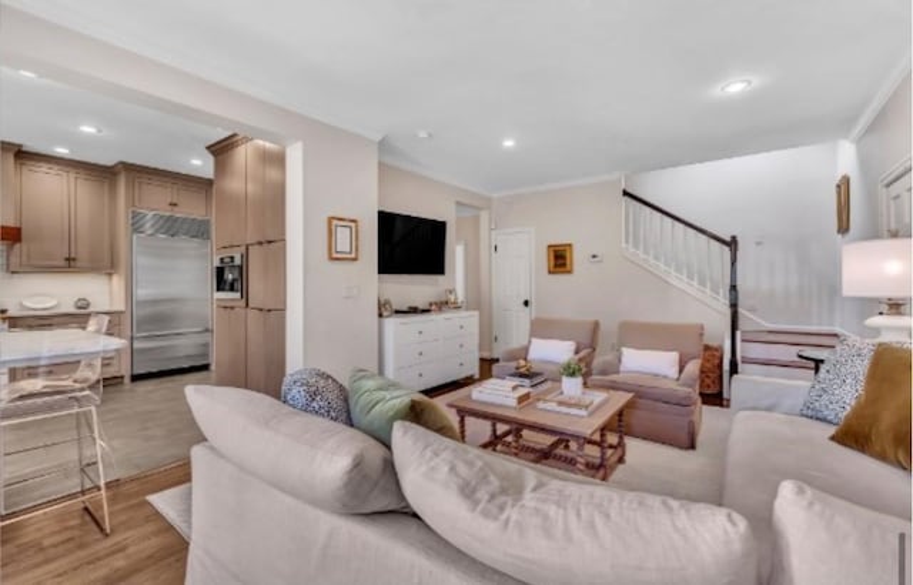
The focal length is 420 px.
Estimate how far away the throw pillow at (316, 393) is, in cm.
143.8
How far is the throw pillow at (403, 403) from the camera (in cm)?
134.1
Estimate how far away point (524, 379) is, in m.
3.015
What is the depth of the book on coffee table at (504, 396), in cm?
263.9
